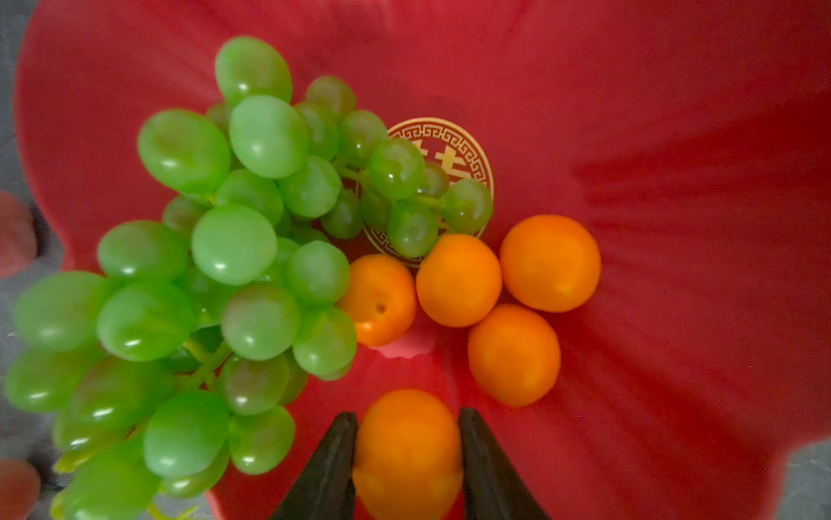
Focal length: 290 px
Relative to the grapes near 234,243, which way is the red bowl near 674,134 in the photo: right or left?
right
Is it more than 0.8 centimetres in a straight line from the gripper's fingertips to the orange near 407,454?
yep
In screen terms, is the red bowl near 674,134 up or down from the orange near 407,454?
up
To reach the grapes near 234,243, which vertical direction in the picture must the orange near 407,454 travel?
up
